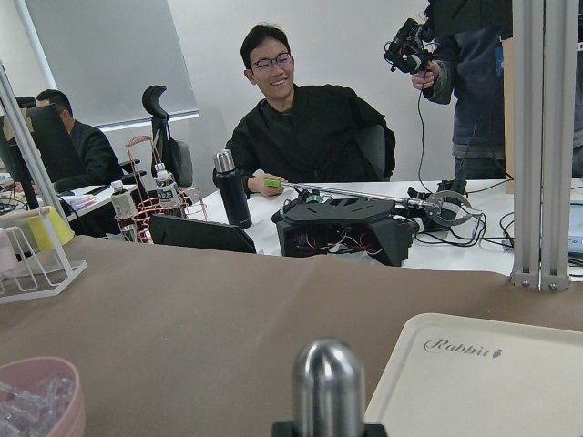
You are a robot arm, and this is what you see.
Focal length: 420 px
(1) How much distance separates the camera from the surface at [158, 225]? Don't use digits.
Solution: one hundred eleven centimetres
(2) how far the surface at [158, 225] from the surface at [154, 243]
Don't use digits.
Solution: seven centimetres
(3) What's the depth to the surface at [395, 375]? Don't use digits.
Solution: forty-nine centimetres
